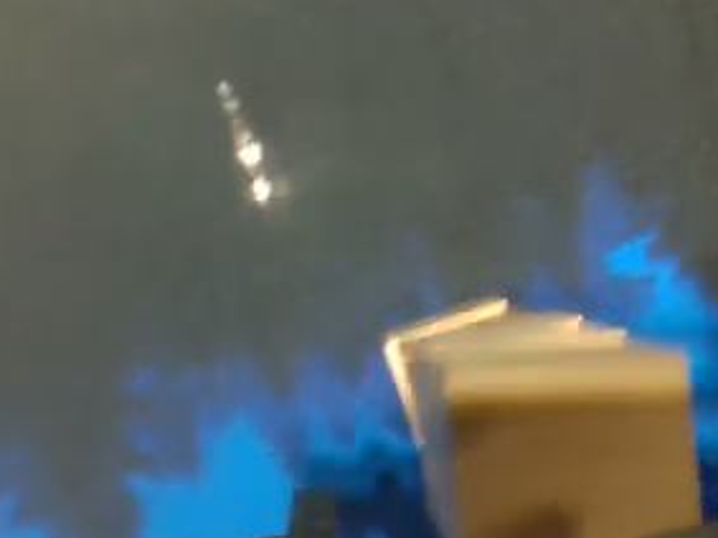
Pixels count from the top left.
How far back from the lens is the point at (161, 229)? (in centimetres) Judging by eye, the point at (161, 229) is 47.5 cm from the camera.
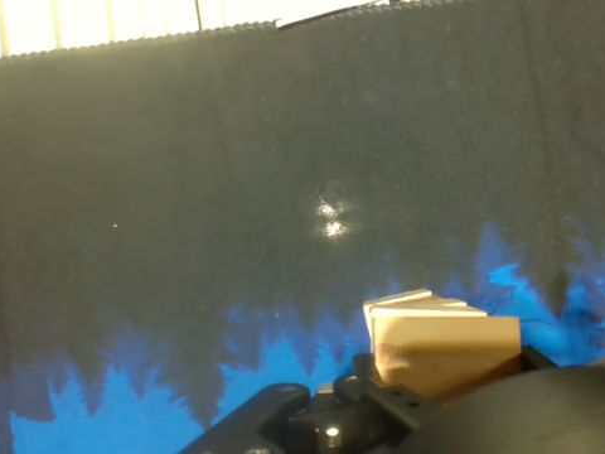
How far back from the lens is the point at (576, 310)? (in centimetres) Judging by eye, the point at (576, 310) is 42.4 cm from the camera.
